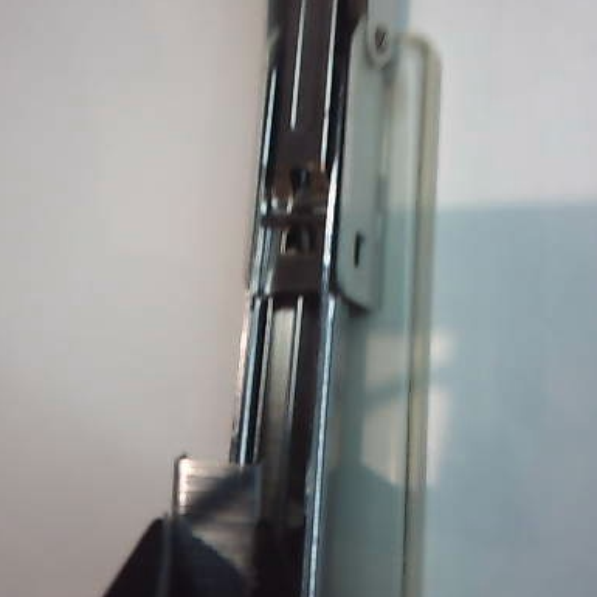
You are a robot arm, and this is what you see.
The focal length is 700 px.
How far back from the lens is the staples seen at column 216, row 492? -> Maybe 9cm.
